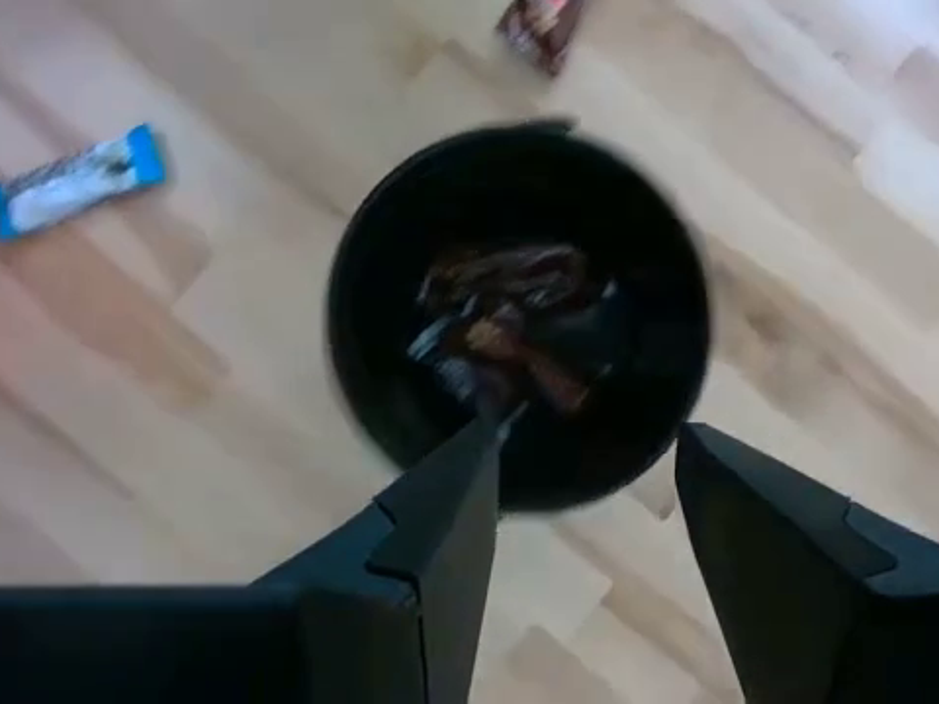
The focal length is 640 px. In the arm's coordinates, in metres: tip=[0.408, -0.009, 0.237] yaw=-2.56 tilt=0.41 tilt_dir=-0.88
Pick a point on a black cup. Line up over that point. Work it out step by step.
Black cup: pixel (507, 184)
Going straight down, the gripper lands at: (587, 403)
Gap right in the image ≈ -0.037 m
Gap up in the image ≈ 0.097 m
Image right, in the arm's axes = (cos(yaw), sin(yaw)) = (cos(-2.56), sin(-2.56)) = (-0.836, -0.549)
Image up, in the arm's axes = (-sin(yaw), cos(yaw)) = (0.549, -0.836)
Move = gap right × image right + gap up × image up = -0.037 × (-0.836, -0.549) + 0.097 × (0.549, -0.836) = (0.084, -0.061) m
Target = tip + move = (0.408, -0.009) + (0.084, -0.061) = (0.492, -0.070) m
Distance to move = √(0.084² + (-0.061)²) = 0.104 m
Already lined up (within 0.02 m)? 0.104 ≥ 0.02, so no
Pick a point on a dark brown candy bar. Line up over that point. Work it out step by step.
Dark brown candy bar: pixel (542, 32)
Going straight down, the gripper lands at: (587, 403)
Gap right in the image ≈ -0.025 m
Gap up in the image ≈ 0.200 m
Image right, in the arm's axes = (cos(yaw), sin(yaw)) = (cos(-2.56), sin(-2.56)) = (-0.836, -0.549)
Image up, in the arm's axes = (-sin(yaw), cos(yaw)) = (0.549, -0.836)
Move = gap right × image right + gap up × image up = -0.025 × (-0.836, -0.549) + 0.200 × (0.549, -0.836) = (0.131, -0.153) m
Target = tip + move = (0.408, -0.009) + (0.131, -0.153) = (0.539, -0.162) m
Distance to move = √(0.131² + (-0.153)²) = 0.201 m
Already lined up (within 0.02 m)? 0.201 ≥ 0.02, so no
